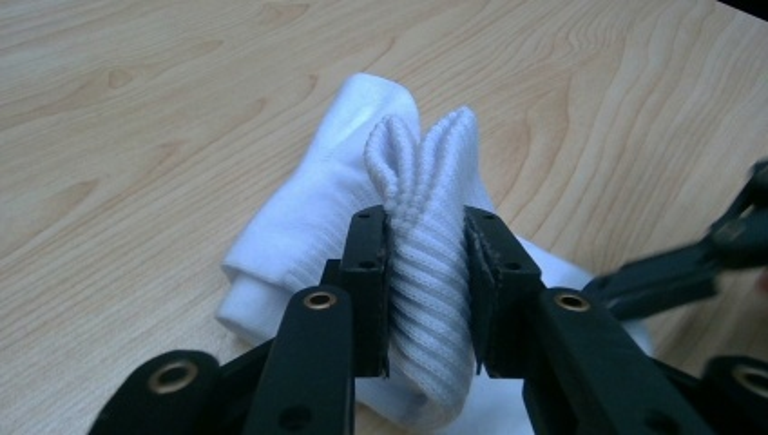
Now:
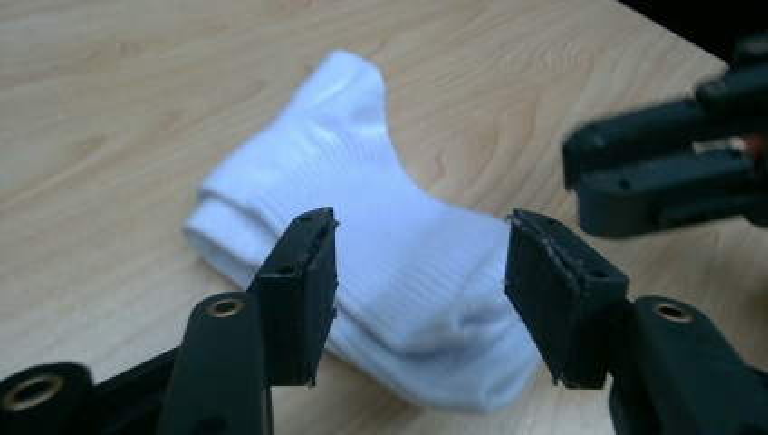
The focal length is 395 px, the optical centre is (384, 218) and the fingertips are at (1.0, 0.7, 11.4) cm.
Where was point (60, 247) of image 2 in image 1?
[54, 316]
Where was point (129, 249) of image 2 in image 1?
[131, 310]
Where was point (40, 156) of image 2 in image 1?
[27, 210]
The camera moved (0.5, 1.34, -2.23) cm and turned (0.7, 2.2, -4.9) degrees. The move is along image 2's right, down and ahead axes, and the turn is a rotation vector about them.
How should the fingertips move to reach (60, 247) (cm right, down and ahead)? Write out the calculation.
Match in image 1: (54, 316)
Lens distortion: small
With the camera's turn undone = (54, 316) rotated by (-0.7, -2.2, 4.9) degrees = (19, 294)
Parallax in y = 294 - 247 = 47 px
Pixels from centre = 294 - 218 = 76 px
Depth = (focal length · move down - pixels from centre · move ahead) / parallax = (395 · 1.34 - 76 · (-2.23)) / 47 = (529.3 - (-169.48)) / 47 = 698.78 / 47 = 14.9 cm
Right of the camera ≈ -12.4 cm
Down from the camera ≈ 1.1 cm
Offset = (right, down, depth) - fingertips = (-12.4, 1.1, 14.9) - (1.0, 0.7, 11.4) = (-13.4, 0.4, 3.5) cm
Between the fingers? no
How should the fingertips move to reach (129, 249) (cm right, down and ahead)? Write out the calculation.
Match in image 1: (131, 310)
Lens distortion: small
With the camera's turn undone = (131, 310) rotated by (-0.7, -2.2, 4.9) degrees = (101, 294)
Parallax in y = 294 - 249 = 45 px
Pixels from centre = 294 - 218 = 76 px
Depth = (focal length · move down - pixels from centre · move ahead) / parallax = (395 · 1.34 - 76 · (-2.23)) / 45 = (529.3 - (-169.48)) / 45 = 698.78 / 45 = 15.5 cm
Right of the camera = (x - centre x) · depth / focal length = (129 - 384) · 15.5 / 395 = -10.0 cm
Down from the camera = (y - centre y) · depth / focal length = (249 - 218) · 15.5 / 395 = 1.2 cm
Offset = (right, down, depth) - fingertips = (-10.0, 1.2, 15.5) - (1.0, 0.7, 11.4) = (-11.0, 0.5, 4.1) cm
Between the fingers? no
